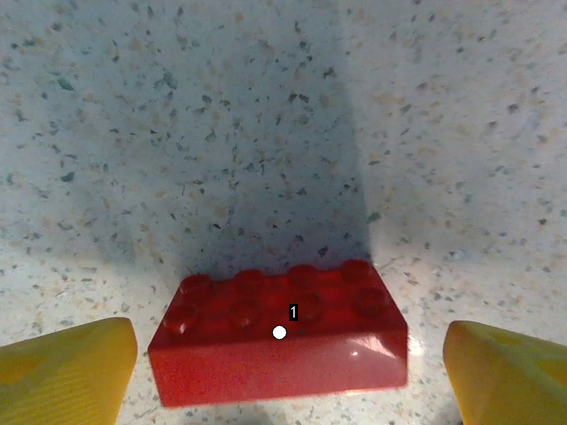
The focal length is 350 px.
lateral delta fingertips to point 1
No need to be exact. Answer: Taken left-right from the claw, point 1 is located 2mm to the left.
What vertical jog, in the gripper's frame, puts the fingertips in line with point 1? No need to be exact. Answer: The up/down move of the end effector in its own frame that lines it up with point 1 is 9mm up.
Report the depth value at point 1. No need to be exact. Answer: The distance between the lens and point 1 is 84mm.
